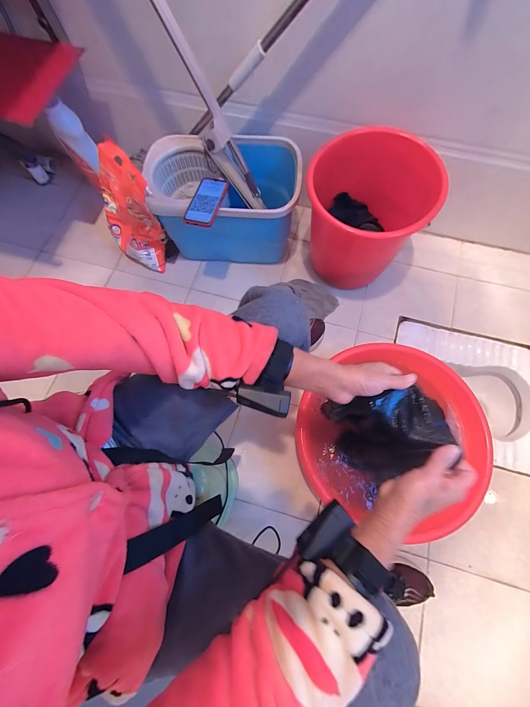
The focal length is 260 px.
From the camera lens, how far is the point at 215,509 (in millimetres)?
472

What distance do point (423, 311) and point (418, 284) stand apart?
111 mm

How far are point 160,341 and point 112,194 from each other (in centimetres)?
88.6

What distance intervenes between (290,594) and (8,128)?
61.20 inches

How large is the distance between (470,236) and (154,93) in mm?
1218

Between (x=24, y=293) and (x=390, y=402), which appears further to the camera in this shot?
(x=390, y=402)

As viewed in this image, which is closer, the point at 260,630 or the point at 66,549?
the point at 66,549

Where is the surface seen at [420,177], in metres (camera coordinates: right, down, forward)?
(0.455, -0.503, 0.778)

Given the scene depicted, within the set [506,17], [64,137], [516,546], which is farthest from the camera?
[64,137]

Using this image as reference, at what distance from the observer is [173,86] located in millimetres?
865

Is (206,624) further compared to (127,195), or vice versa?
(127,195)

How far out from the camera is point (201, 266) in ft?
3.50

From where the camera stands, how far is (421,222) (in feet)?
2.15

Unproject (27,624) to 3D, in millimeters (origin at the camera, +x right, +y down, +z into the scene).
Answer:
(-132, 153, 144)

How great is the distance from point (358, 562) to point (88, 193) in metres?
1.59

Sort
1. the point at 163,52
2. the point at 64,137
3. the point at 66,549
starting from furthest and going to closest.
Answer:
the point at 64,137 → the point at 163,52 → the point at 66,549

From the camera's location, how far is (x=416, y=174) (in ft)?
2.56

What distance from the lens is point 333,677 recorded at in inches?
8.46

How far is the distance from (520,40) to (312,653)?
1.15 meters

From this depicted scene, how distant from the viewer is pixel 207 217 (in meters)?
0.75

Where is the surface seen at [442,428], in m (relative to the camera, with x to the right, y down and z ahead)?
(0.240, 0.103, 0.337)

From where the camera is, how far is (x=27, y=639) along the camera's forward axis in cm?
14.0

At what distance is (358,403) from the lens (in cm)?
38.9
